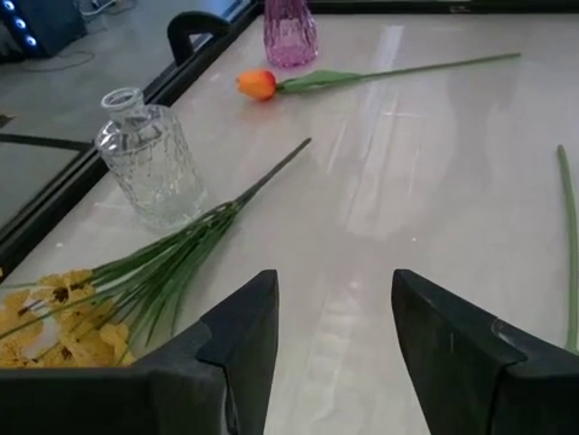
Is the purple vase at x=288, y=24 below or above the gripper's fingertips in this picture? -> above
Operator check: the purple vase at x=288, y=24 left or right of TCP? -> left
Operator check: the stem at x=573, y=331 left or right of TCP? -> right
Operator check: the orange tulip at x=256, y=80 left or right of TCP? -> left
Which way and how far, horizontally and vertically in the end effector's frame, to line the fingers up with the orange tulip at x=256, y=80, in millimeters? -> 59 left, 54 up
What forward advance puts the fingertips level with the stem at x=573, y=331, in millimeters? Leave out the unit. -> 97
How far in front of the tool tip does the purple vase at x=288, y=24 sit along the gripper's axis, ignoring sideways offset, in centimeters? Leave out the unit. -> 42.4
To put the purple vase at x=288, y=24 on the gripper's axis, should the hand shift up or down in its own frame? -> up
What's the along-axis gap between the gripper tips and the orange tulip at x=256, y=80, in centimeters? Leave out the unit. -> 36.3
